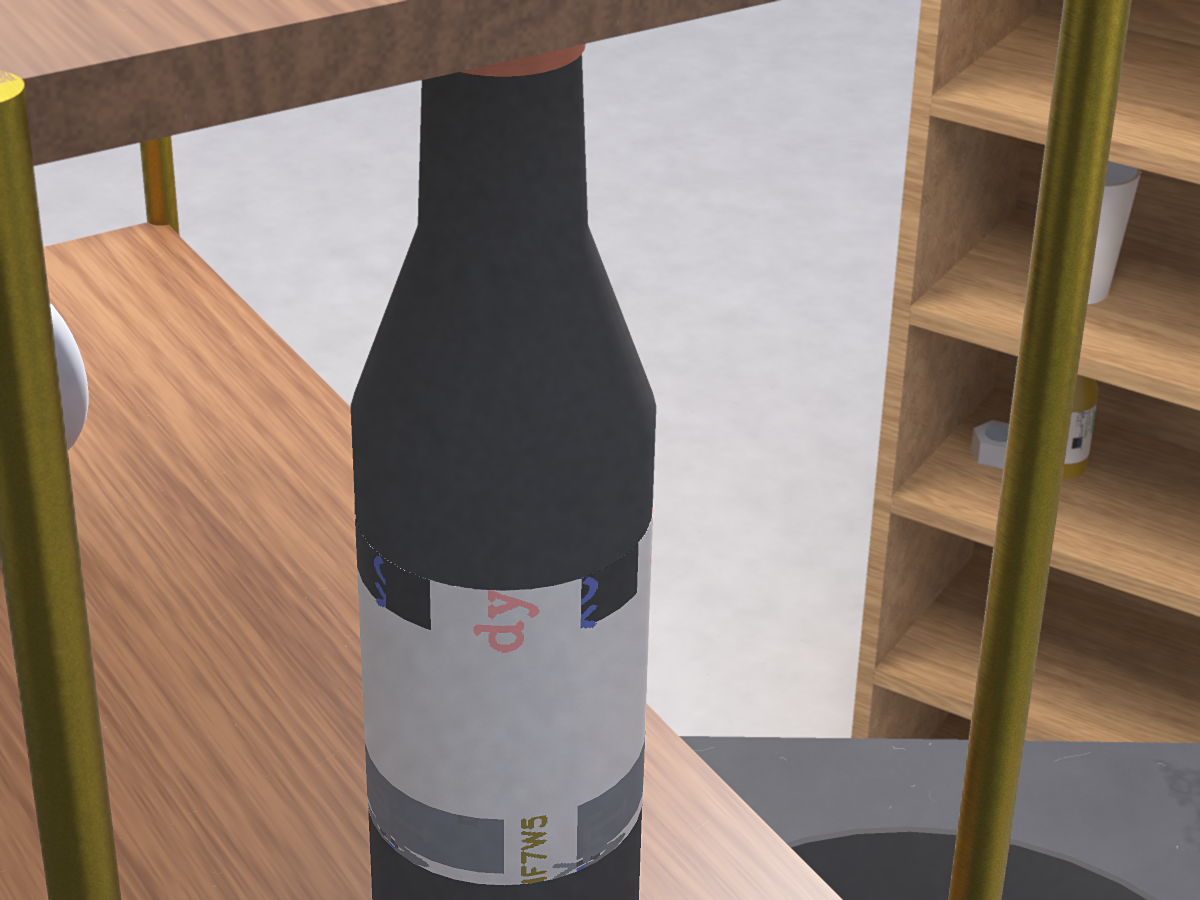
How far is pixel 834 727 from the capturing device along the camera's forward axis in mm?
2253

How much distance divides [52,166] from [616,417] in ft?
9.576

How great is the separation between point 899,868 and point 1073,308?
52.4 centimetres

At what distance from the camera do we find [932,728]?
7.274 ft

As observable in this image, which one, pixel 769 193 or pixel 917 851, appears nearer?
pixel 917 851

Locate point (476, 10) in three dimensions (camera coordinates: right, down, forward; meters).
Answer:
(-0.017, -0.061, 0.331)

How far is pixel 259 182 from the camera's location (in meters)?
3.216

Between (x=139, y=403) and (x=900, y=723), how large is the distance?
1477 mm

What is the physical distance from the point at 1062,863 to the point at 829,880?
0.088 metres

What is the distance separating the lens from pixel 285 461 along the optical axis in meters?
0.705

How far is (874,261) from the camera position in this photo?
305.4cm

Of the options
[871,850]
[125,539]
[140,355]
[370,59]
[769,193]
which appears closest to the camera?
[370,59]

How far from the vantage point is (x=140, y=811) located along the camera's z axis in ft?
1.878

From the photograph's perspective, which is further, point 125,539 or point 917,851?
point 917,851

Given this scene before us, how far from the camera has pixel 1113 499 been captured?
75.87 inches

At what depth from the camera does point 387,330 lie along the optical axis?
0.451 m

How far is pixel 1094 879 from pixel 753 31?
114.83 inches

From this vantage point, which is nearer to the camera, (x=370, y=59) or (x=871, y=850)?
(x=370, y=59)

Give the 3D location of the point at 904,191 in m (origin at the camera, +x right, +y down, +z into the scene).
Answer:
(0.228, -0.194, 1.787)

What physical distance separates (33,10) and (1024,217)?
1.704 metres

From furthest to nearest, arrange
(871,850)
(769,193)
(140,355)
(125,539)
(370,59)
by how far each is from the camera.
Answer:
(769,193) → (871,850) → (140,355) → (125,539) → (370,59)

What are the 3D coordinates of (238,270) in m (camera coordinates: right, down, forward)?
(-0.455, -0.226, 3.003)

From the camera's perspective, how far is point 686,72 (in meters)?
3.556
